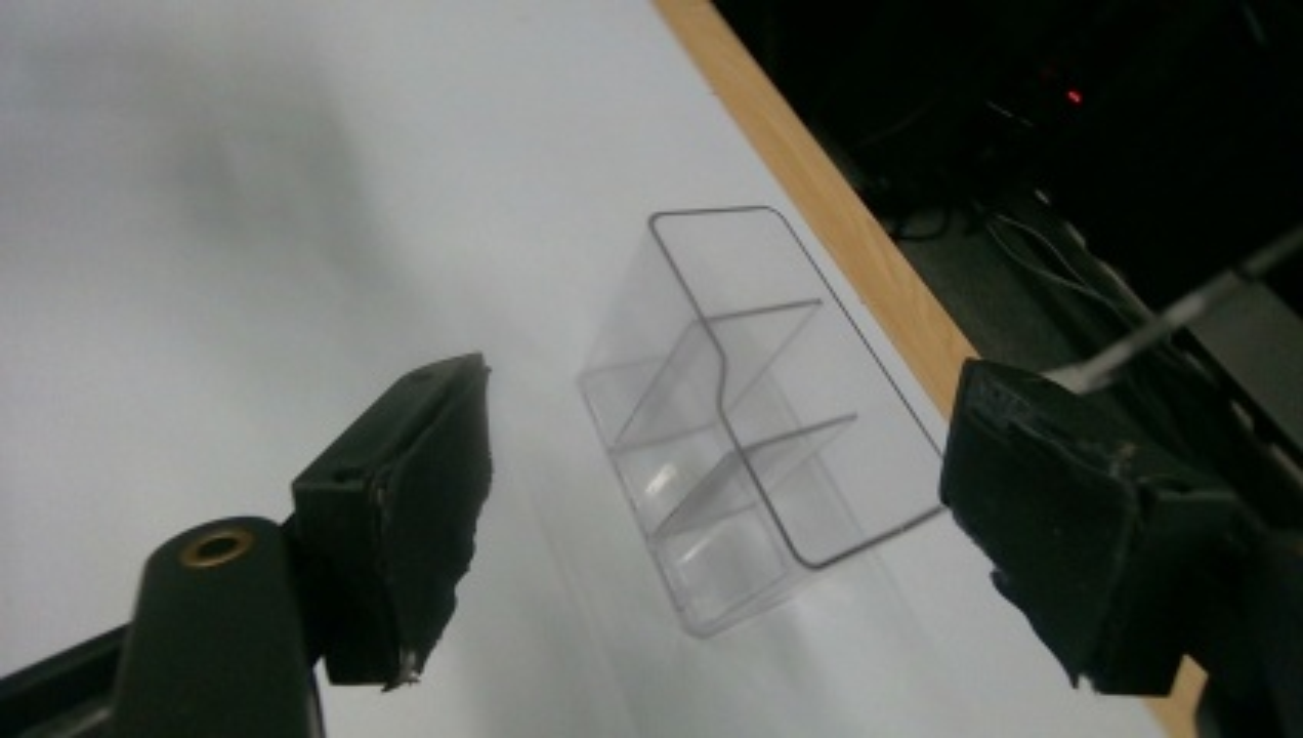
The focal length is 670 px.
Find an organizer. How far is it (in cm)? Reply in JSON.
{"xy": [757, 422], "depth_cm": 26.4}
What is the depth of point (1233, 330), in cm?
132.8
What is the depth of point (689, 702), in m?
0.24
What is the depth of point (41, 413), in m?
0.22
